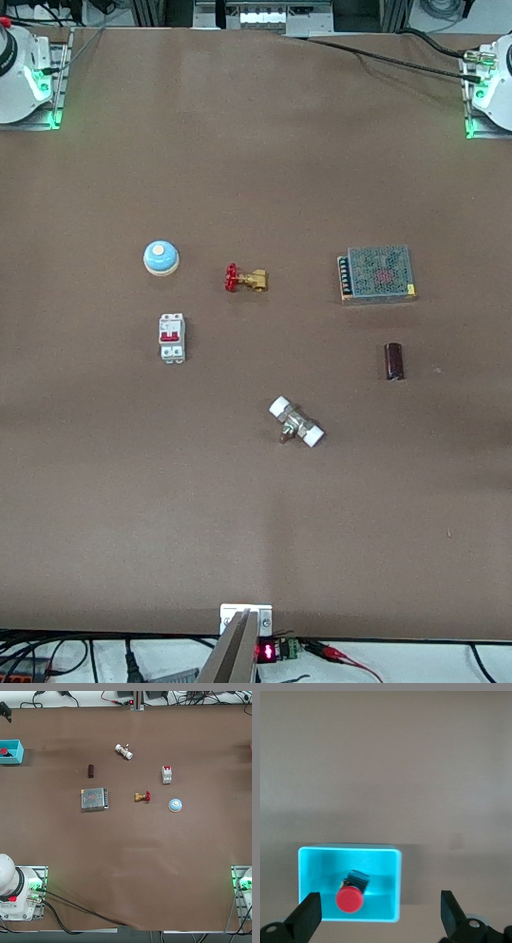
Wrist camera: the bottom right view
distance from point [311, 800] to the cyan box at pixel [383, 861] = 16.7 centimeters.
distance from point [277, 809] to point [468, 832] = 33.9 centimeters.
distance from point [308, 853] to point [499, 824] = 32.8 centimeters.
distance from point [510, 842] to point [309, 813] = 36.3 centimeters.
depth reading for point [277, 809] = 36.4 centimeters.
